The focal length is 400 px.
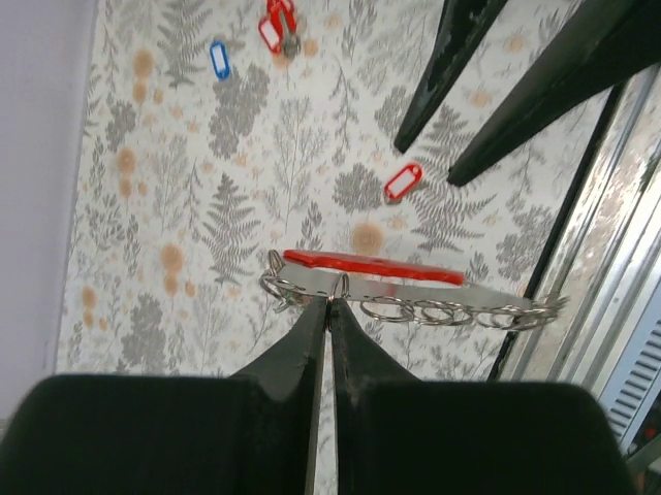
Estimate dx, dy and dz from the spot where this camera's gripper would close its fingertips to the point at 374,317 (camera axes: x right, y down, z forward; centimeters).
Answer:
(5.3, 5.7, 32.6)

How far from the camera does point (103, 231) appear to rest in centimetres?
66.6

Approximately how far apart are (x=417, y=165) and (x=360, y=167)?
0.067m

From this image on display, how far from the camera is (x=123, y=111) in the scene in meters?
0.614

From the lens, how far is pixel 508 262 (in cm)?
41.7

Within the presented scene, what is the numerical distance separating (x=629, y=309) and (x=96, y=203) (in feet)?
2.452

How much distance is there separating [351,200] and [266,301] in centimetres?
18.3

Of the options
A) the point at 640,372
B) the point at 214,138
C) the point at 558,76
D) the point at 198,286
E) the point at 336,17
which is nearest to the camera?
the point at 558,76

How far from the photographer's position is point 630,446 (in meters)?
0.392

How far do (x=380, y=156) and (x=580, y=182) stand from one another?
0.204 meters

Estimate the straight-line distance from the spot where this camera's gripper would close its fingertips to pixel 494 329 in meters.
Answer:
0.339

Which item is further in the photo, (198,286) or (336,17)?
(198,286)

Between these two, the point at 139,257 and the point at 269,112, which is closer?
the point at 269,112

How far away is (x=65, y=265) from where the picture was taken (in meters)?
0.719

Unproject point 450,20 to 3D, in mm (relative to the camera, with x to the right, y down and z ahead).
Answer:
(25, -50, 85)

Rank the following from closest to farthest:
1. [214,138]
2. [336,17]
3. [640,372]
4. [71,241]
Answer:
[640,372] < [336,17] < [214,138] < [71,241]

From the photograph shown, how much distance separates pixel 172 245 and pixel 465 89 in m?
0.453

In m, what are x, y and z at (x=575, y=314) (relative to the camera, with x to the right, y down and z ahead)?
(0.242, 0.061, 0.397)

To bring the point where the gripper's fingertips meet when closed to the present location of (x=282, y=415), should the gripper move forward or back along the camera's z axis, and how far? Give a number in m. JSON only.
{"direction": "back", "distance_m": 0.102}

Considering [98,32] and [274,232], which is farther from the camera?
[98,32]

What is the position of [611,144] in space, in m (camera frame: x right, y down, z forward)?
(0.258, -0.100, 0.368)

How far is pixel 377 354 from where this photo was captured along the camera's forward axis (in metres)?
0.091

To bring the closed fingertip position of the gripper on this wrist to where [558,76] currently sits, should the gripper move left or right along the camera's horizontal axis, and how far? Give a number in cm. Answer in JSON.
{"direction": "right", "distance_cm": 5.1}

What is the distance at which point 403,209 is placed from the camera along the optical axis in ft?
1.492

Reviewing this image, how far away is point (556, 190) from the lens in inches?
15.38

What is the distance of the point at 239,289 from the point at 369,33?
0.362m

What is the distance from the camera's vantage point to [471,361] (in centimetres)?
44.6
